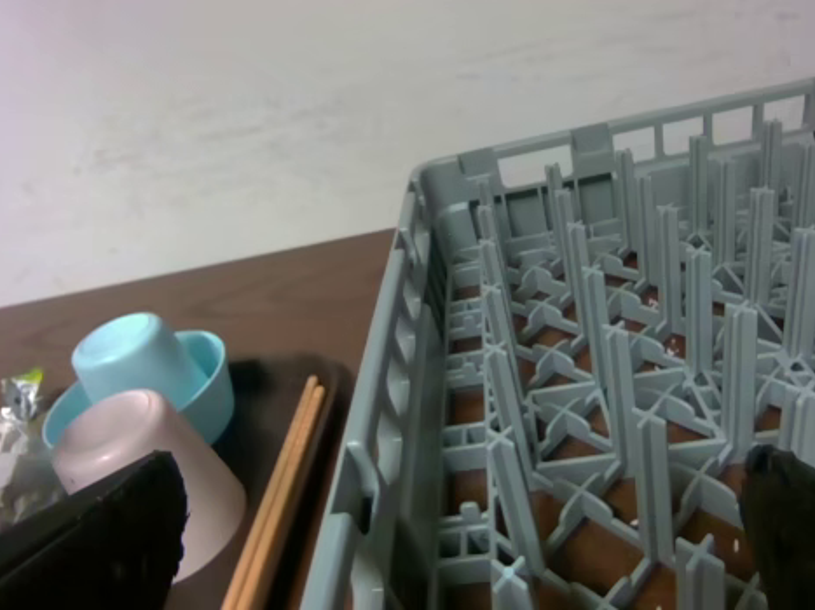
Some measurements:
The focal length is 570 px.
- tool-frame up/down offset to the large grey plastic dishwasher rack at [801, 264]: Down 1.4 inches.
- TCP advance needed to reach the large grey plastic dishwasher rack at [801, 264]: 7.9 inches.
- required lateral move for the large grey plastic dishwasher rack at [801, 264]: Right.
